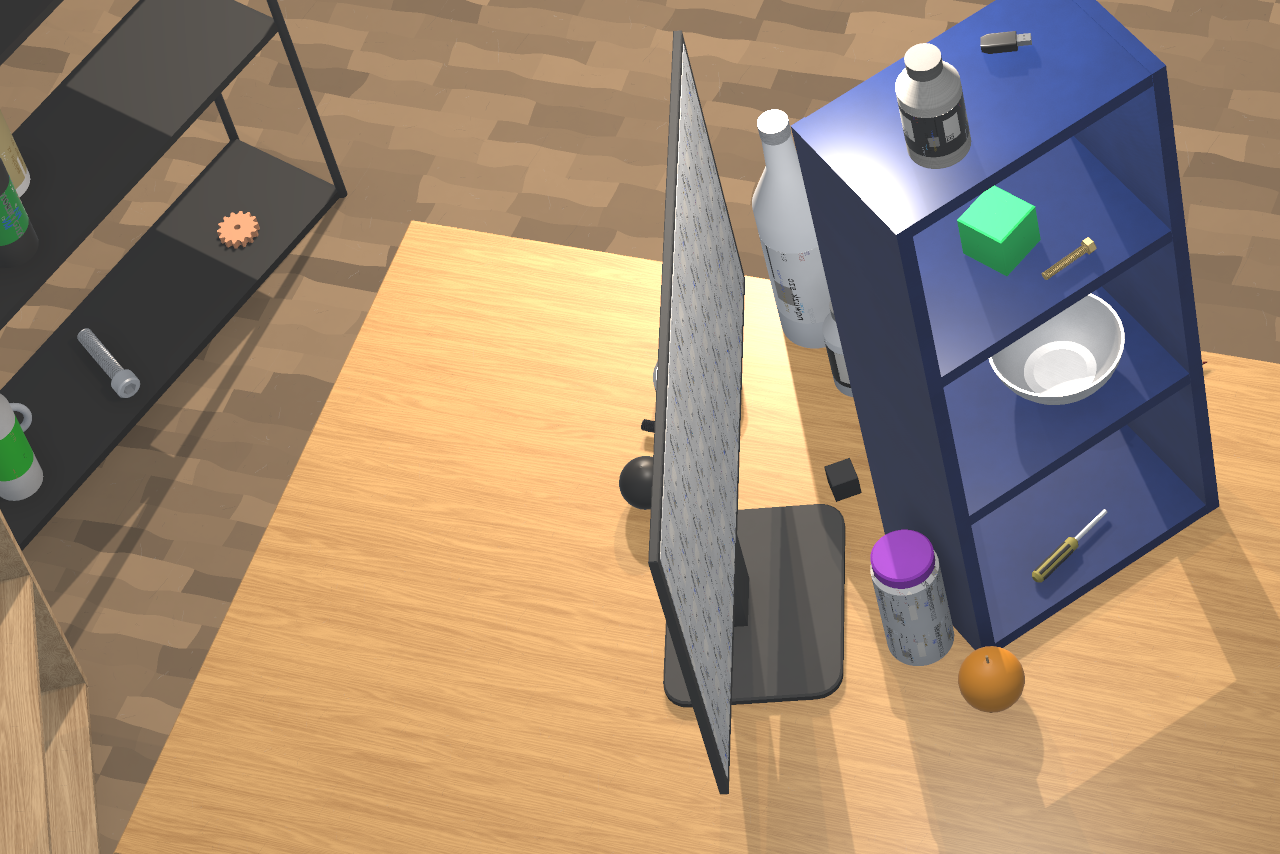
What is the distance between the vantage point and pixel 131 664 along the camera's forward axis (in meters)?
4.90

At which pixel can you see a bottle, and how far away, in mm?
[789,236], 4045 mm

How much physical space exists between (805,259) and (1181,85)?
3.965ft

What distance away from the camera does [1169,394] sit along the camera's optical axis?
12.510ft

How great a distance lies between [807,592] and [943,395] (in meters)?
0.43

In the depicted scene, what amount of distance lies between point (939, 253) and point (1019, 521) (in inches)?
16.15

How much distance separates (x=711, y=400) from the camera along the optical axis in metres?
3.80

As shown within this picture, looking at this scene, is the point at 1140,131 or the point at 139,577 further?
the point at 139,577

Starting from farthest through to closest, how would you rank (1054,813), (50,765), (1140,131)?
(50,765), (1054,813), (1140,131)

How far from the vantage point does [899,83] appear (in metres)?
3.42

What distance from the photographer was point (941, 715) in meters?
3.90

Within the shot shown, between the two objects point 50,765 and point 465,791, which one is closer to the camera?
point 465,791

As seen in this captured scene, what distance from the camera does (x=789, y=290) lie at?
411.6 cm

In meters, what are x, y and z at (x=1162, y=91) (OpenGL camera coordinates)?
(0.434, 0.279, -3.511)

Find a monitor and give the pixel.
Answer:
(705, 550)

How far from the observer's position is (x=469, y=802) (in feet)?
12.91

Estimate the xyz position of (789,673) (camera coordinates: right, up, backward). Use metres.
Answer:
(0.140, -0.230, -3.946)

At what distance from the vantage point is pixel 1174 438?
394.3cm

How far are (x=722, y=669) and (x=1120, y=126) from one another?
1.950 feet
